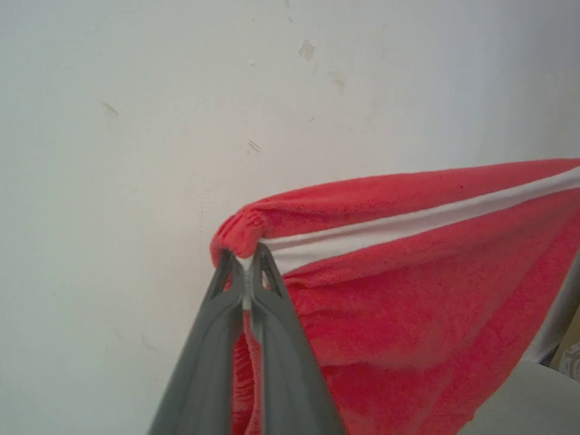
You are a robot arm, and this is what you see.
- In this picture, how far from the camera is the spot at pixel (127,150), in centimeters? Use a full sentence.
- From where the picture was taken, the spot at pixel (127,150) is about 22.0 centimeters away.
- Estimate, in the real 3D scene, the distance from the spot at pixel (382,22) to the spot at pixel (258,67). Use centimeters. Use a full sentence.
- The vector from the spot at pixel (382,22) to the spot at pixel (258,67) has a length of 14.5 centimeters.
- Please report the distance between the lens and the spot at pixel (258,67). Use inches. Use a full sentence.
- From where the picture was taken, the spot at pixel (258,67) is about 10.1 inches away.
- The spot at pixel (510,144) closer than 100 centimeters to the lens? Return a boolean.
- True
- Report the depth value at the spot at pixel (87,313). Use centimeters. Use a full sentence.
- The spot at pixel (87,313) is at a depth of 23.5 centimeters.
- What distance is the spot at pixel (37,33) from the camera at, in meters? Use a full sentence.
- From the lens, the spot at pixel (37,33) is about 0.174 meters away.
